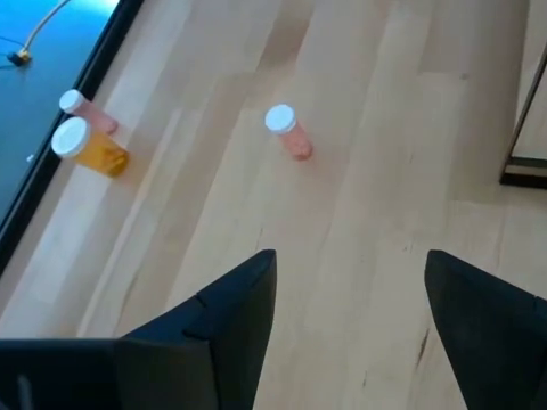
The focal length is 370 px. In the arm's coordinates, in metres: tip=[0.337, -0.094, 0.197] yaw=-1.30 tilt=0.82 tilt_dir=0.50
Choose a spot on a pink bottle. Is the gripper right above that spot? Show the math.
Pink bottle: pixel (288, 129)
Spot straight below the gripper: (392, 341)
Error right in the picture ≈ -0.070 m
Error up in the picture ≈ 0.171 m
Picture right, in the arm's axes = (cos(yaw), sin(yaw)) = (cos(-1.30), sin(-1.30)) = (0.267, -0.964)
Picture up, in the arm's axes = (-sin(yaw), cos(yaw)) = (0.964, 0.267)
Move = error right × picture right + error up × picture up = -0.070 × (0.267, -0.964) + 0.171 × (0.964, 0.267) = (0.146, 0.113) m
Target = tip + move = (0.337, -0.094) + (0.146, 0.113) = (0.483, 0.019) m
Distance to move = √(0.146² + 0.113²) = 0.185 m
Lined up (within 0.02 m)? 0.185 ≥ 0.02, so no
